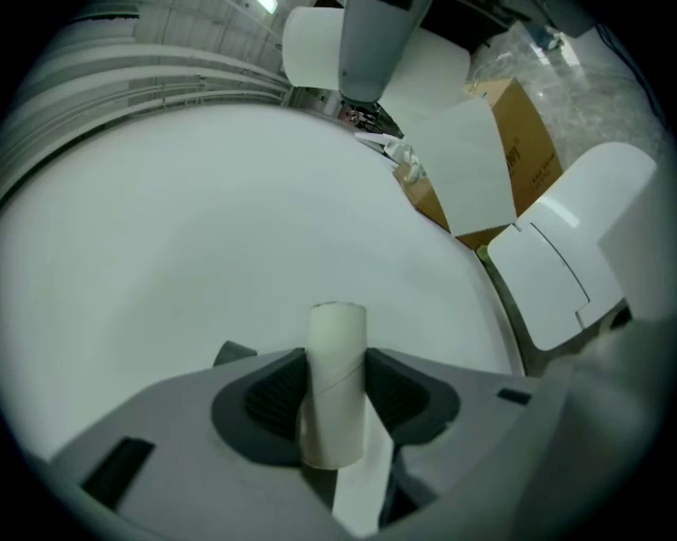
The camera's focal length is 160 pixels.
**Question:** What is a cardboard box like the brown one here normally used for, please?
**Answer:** Storing or shipping things

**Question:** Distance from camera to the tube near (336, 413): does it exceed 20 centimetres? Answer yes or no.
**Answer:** no

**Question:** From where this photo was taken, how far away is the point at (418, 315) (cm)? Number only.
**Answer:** 30.7

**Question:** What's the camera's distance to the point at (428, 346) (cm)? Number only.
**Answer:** 27.0

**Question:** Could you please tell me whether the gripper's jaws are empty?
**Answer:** No, they aren't

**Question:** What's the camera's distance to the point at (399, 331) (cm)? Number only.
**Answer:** 26.1

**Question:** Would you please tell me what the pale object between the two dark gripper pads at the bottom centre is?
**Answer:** A white cylindrical tube

